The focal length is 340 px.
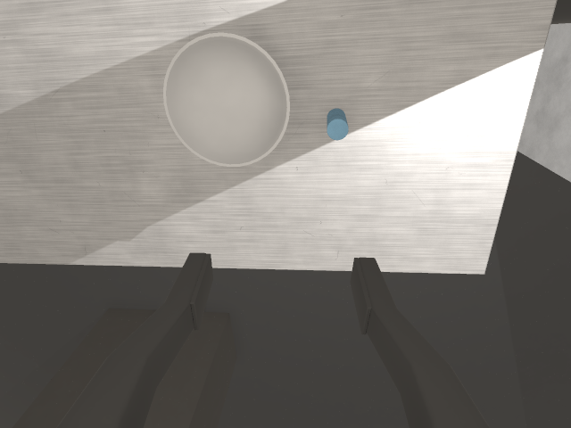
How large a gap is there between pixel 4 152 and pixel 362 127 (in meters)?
0.459

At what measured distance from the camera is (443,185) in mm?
401

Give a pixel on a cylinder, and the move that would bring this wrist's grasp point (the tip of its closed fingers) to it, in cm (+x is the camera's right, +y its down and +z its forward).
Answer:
(336,124), offset (5.1, -11.1, 17.2)

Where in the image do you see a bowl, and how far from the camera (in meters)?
[226,99], 0.379 meters

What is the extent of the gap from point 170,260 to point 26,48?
0.305m

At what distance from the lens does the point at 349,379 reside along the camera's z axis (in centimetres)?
185.5

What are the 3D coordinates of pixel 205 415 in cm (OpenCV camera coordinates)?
(-32.5, 82.2, 138.3)

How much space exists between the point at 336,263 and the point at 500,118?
0.837 ft

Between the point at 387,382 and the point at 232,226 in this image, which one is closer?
the point at 232,226

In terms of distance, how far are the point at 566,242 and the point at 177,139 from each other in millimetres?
1583

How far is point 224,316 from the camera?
169.6 centimetres

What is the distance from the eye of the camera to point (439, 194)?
0.407 m

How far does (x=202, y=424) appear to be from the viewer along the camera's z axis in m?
1.353

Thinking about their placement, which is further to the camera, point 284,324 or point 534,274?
point 284,324

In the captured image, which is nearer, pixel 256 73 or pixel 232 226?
pixel 256 73

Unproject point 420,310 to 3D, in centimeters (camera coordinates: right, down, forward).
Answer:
(63.2, 45.2, 158.8)

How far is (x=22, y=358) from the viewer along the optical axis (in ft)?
6.828

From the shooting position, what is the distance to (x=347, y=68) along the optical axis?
1.164 ft

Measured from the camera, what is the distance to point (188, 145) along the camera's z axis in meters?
0.366
